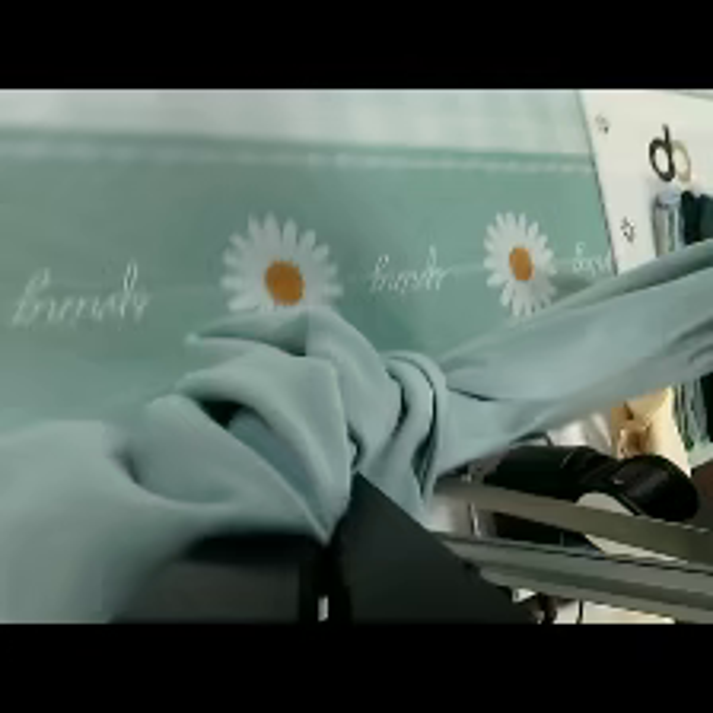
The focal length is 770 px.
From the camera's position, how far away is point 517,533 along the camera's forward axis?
0.67 metres

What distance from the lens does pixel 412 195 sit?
74.3cm

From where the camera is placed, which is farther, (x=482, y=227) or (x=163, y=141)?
(x=482, y=227)

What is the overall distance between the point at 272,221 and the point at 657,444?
0.45m

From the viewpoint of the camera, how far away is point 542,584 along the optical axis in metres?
0.40

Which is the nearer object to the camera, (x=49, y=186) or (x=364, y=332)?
(x=49, y=186)

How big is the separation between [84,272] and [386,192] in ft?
1.02

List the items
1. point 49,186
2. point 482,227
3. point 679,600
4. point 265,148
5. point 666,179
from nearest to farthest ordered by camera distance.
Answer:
point 679,600 → point 49,186 → point 265,148 → point 482,227 → point 666,179

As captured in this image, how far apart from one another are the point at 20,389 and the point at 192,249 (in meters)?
0.17

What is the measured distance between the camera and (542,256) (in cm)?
84.9

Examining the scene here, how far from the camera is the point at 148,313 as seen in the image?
560 millimetres

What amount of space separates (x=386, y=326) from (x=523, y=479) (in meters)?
0.19

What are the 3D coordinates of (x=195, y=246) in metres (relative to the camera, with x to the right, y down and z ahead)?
(-0.106, -0.095, 0.596)

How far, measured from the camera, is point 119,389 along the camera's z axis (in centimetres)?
53.5

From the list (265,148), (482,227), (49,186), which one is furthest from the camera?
(482,227)

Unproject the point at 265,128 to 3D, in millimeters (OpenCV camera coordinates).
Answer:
(-57, -207, 659)

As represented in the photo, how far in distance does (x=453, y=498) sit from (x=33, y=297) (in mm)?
380

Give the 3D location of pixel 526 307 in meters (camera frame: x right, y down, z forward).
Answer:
(0.208, -0.066, 0.820)

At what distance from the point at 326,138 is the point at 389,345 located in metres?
0.20

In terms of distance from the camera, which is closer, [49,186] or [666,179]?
[49,186]

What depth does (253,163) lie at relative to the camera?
2.113 ft

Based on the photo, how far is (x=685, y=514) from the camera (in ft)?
2.06

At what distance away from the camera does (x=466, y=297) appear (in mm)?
765
